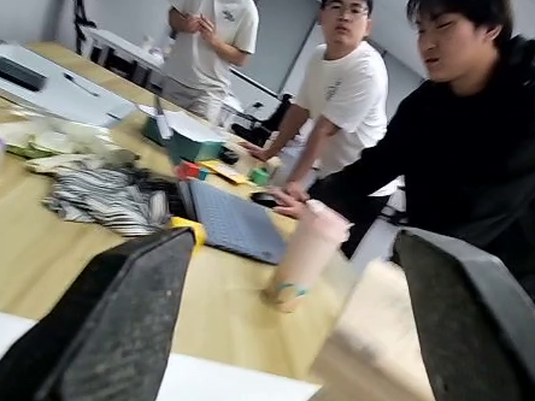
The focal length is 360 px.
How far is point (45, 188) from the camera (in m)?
0.586
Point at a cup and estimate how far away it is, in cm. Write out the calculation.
Position in the image: (319, 234)
Endpoints: (282, 310), (332, 210)
Span in the image = √((332 − 282)² + (310 − 210)²) = 112 px
Physical span ≈ 19.6 cm
Depth = focal length × physical span / span in the image = 360 × 19.6 / 112 = 63.0 cm
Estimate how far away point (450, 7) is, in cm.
80.3
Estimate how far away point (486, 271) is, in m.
0.067
